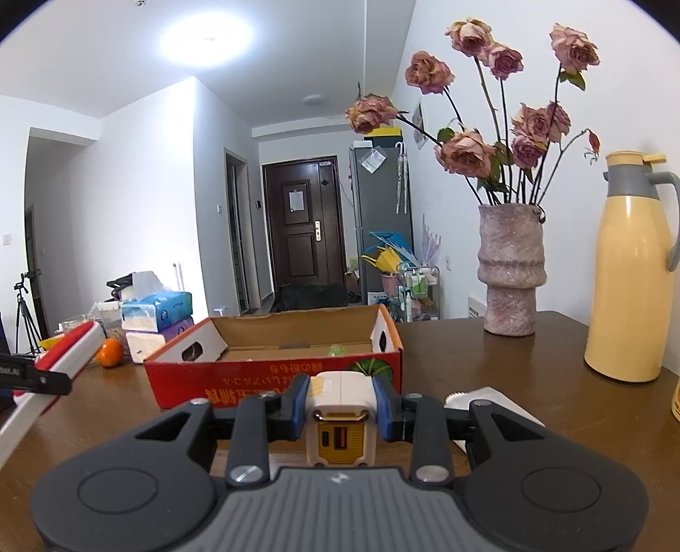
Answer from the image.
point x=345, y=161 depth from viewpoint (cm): 444.3
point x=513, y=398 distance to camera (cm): 33.0
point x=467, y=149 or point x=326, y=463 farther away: point x=467, y=149
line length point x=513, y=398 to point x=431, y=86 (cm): 45.5
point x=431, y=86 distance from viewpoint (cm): 38.2
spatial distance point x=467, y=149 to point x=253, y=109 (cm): 414.1
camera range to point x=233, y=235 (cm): 368.5
